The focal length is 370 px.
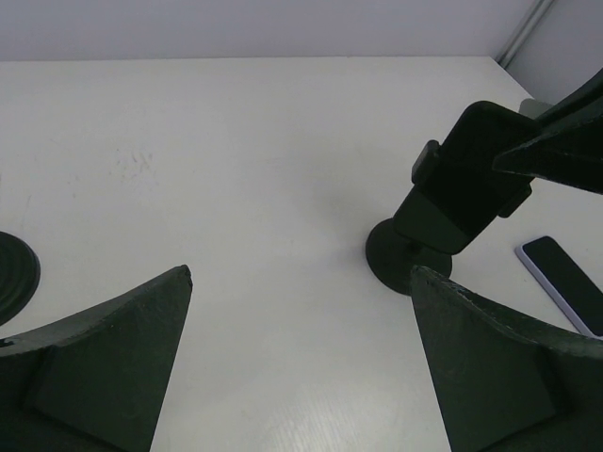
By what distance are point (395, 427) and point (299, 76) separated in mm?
574

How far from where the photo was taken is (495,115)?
0.284 metres

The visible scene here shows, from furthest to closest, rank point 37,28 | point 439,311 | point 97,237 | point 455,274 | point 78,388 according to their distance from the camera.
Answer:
point 37,28 → point 455,274 → point 97,237 → point 439,311 → point 78,388

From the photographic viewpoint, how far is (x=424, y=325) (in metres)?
0.132

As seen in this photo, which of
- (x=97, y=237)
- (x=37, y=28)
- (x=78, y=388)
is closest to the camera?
(x=78, y=388)

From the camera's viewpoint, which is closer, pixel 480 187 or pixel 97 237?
pixel 480 187

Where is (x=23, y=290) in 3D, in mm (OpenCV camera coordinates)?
(-269, 56, 350)

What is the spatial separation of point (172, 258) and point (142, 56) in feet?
1.275

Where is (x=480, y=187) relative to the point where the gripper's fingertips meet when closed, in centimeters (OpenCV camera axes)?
(16.0, -5.7, 17.9)

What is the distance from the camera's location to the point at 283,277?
1.408ft

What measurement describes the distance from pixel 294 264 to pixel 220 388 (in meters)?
0.160

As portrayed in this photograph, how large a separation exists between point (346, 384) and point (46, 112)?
0.520 metres

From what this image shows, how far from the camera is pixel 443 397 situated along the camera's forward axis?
0.377 ft

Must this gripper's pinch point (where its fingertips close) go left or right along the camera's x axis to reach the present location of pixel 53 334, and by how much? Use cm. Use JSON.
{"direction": "left", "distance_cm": 5.3}

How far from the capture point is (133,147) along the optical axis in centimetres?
49.3

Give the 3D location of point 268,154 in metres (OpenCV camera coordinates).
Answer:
(-0.052, -0.112, 0.538)

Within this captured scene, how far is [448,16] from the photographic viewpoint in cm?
75.5

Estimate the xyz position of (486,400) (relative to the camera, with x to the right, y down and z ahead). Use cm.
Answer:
(4.4, 4.1, 8.8)

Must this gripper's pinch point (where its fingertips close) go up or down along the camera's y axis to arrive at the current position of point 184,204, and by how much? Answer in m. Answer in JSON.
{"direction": "up", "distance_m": 0.051}

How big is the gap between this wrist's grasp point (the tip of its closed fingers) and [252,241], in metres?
0.305

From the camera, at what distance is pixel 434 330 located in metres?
0.121

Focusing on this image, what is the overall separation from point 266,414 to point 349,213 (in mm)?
273

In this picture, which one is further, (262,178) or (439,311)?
(262,178)

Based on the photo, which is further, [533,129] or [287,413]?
[287,413]

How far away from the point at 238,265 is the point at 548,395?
38.0cm

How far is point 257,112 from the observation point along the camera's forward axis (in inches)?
23.14

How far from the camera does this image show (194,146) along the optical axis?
51.7 centimetres
